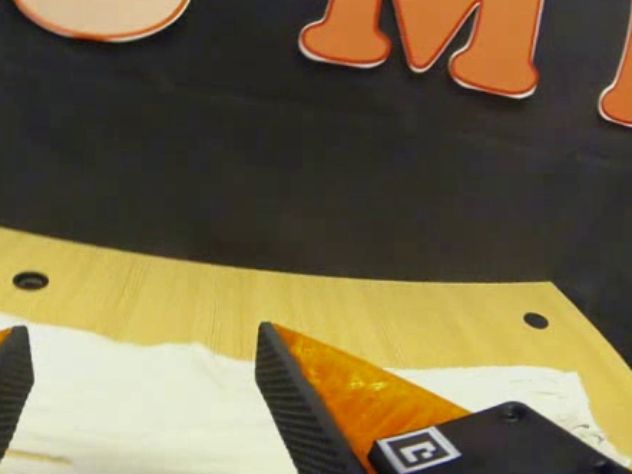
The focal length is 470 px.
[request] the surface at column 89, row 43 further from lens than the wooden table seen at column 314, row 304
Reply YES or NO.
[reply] NO.
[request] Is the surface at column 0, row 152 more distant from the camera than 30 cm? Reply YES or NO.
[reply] YES.
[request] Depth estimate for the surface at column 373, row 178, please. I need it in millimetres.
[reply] 601 mm, roughly.
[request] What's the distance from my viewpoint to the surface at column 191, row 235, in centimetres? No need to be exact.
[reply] Roughly 61 cm from the viewpoint.
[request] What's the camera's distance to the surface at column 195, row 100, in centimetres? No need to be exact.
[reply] 50 cm.
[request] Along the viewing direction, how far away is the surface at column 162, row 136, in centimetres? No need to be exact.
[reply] 52 cm or so.
